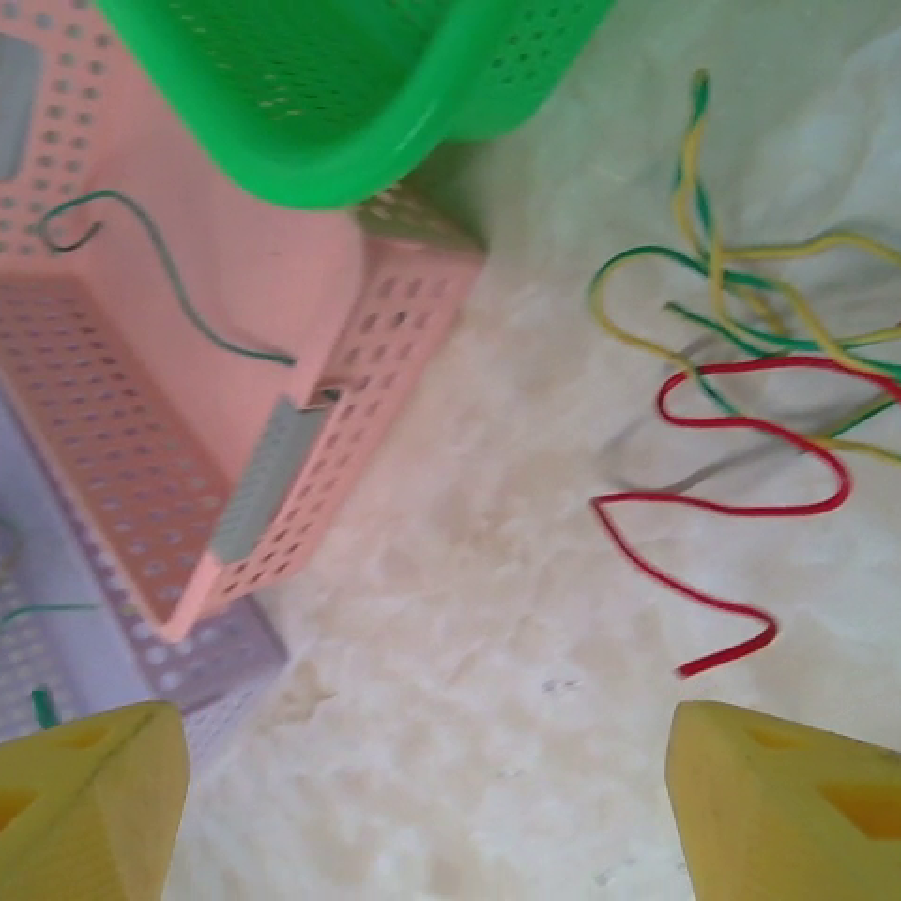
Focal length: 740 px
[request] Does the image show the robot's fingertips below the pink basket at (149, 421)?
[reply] Yes.
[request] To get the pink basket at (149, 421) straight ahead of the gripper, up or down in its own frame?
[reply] Down.
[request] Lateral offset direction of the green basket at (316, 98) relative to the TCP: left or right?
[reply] Left.
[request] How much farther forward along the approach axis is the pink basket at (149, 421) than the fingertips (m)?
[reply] 0.315 m.
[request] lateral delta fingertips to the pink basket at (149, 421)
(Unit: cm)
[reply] Left by 15.3 cm.
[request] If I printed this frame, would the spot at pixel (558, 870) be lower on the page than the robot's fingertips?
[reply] Yes.
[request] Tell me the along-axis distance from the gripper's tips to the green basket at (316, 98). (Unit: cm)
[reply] 20.9 cm.
